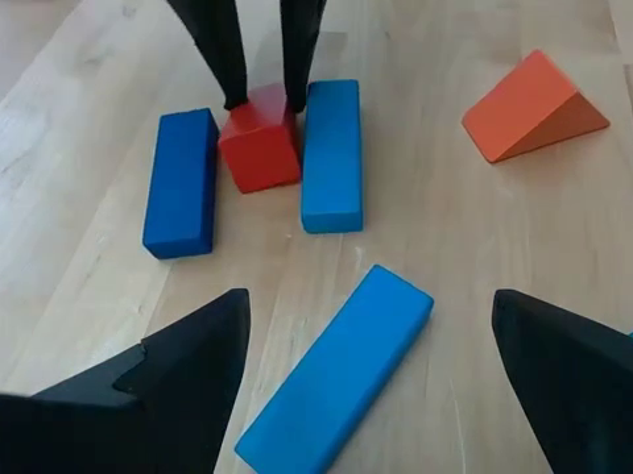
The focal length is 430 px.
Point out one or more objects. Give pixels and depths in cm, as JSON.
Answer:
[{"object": "light blue bar", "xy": [334, 362], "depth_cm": 13.5}, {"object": "orange wedge", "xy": [537, 108], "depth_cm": 17.1}]

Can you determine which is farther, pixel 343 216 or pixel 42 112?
pixel 42 112

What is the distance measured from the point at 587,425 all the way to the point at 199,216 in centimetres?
14.4

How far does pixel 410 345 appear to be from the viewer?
14.5cm

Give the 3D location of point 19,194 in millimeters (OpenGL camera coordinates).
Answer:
(-144, 21, -210)

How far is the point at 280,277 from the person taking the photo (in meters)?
0.169

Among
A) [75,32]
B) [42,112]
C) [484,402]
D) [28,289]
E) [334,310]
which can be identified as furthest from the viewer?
[75,32]

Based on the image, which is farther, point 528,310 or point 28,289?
point 28,289

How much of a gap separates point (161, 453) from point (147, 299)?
0.381 feet

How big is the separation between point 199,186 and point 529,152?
143mm

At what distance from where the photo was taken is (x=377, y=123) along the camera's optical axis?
0.670 feet

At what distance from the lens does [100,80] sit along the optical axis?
24.8cm

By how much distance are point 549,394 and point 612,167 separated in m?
0.137

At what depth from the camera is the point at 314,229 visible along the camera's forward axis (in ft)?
0.572

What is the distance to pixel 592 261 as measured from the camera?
0.156m

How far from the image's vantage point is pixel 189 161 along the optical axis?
0.616 feet

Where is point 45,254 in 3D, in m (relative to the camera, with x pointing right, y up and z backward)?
(-0.119, -0.008, -0.190)

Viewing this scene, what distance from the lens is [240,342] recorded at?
97 mm
